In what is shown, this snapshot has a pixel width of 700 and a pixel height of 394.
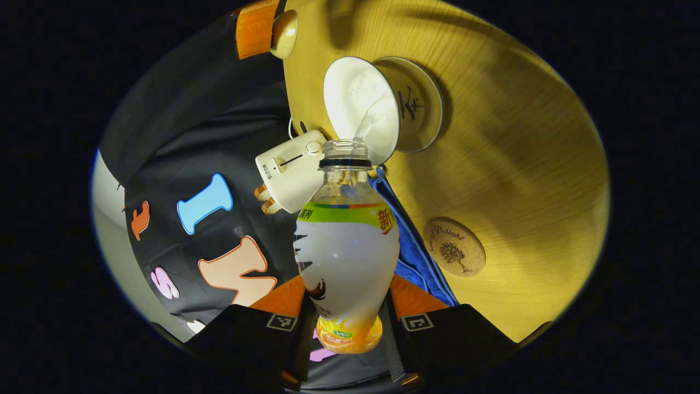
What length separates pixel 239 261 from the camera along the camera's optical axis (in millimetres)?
510

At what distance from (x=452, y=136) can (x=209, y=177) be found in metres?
0.85

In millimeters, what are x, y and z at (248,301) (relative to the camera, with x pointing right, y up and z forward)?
(-383, -419, 455)

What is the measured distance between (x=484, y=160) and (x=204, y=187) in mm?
880

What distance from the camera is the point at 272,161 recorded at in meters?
0.32

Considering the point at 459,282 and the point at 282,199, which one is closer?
the point at 459,282

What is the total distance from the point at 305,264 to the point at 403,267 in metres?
0.30

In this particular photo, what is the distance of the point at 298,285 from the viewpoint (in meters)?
0.09

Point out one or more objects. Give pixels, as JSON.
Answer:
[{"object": "round cork coaster", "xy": [454, 254]}, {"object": "water bottle", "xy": [346, 257]}, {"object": "white teacup", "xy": [363, 109]}]

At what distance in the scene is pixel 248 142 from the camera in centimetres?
63.9

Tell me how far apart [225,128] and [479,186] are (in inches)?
39.43

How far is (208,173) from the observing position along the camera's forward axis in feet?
1.88

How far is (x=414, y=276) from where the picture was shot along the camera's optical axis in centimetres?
30.8

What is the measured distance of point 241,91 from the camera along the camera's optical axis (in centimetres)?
67.4

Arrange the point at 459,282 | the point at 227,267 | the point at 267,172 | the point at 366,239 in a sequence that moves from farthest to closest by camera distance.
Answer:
the point at 227,267
the point at 267,172
the point at 459,282
the point at 366,239

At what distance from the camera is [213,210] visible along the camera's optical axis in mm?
550

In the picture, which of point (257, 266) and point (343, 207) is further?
point (257, 266)

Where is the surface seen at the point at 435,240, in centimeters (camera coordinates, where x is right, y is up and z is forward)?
(11.8, -6.5, 22.6)
